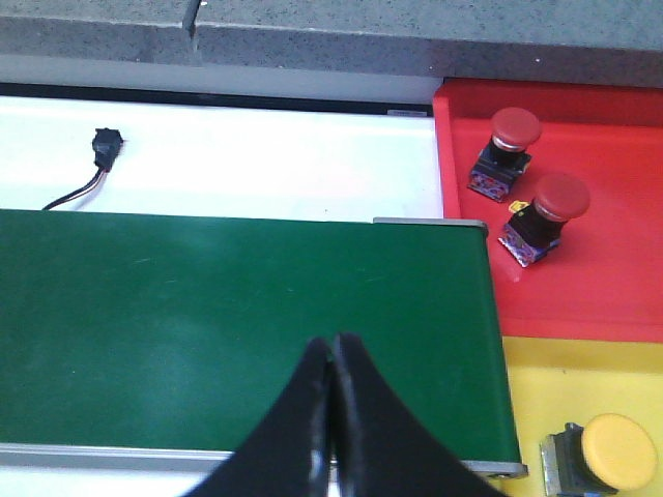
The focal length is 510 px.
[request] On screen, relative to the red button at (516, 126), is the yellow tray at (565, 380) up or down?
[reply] Down.
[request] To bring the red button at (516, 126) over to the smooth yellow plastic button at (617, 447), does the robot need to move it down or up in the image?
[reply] Down.
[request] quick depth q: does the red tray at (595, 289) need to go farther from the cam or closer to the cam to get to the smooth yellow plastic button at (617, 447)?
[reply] Closer.
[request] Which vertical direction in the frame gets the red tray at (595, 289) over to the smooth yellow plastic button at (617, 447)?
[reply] Down.
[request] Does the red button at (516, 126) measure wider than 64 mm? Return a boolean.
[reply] False
